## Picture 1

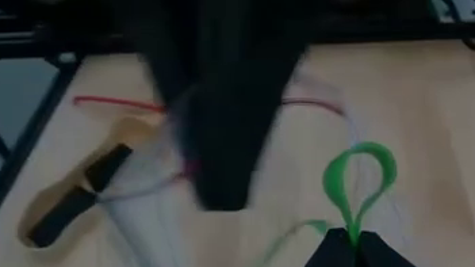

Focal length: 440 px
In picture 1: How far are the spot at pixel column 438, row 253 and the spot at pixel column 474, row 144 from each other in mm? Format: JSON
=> {"result_mm": 116}
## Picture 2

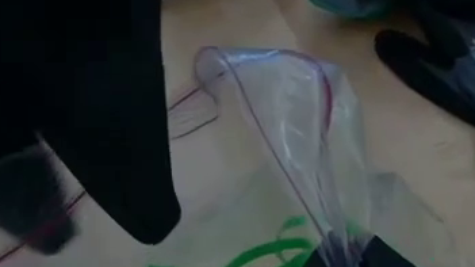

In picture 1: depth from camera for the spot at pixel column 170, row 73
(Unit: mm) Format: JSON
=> {"result_mm": 125}
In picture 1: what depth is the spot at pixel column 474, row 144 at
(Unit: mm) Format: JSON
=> {"result_mm": 347}
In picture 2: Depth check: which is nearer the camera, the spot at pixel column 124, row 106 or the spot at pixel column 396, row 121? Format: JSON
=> {"result": "spot at pixel column 124, row 106"}
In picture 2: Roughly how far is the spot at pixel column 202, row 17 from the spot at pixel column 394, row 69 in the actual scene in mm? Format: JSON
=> {"result_mm": 165}
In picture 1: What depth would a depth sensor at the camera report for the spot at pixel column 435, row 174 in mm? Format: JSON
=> {"result_mm": 332}
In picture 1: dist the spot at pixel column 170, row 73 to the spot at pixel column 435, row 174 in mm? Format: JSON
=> {"result_mm": 276}
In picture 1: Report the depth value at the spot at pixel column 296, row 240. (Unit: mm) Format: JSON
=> {"result_mm": 312}
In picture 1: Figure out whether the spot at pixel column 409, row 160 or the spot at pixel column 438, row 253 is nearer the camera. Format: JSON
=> {"result": "spot at pixel column 438, row 253"}
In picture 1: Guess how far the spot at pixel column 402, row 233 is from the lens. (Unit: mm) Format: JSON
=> {"result_mm": 299}
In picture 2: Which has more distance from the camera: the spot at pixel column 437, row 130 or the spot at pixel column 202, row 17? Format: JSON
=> {"result": "spot at pixel column 202, row 17"}
